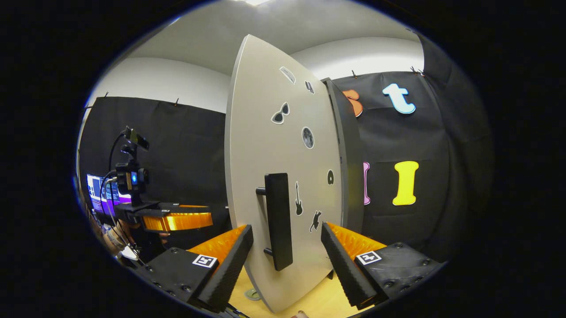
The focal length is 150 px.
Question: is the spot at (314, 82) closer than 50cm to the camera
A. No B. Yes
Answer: B

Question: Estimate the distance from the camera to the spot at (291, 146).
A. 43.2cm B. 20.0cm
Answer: B

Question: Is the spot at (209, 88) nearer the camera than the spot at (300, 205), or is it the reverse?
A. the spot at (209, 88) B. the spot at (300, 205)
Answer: B

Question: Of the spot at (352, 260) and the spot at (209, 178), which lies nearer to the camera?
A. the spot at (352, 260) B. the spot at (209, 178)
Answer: A

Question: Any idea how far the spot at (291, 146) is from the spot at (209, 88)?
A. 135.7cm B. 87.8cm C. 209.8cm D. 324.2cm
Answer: C

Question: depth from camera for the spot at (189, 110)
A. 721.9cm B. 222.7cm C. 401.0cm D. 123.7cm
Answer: D

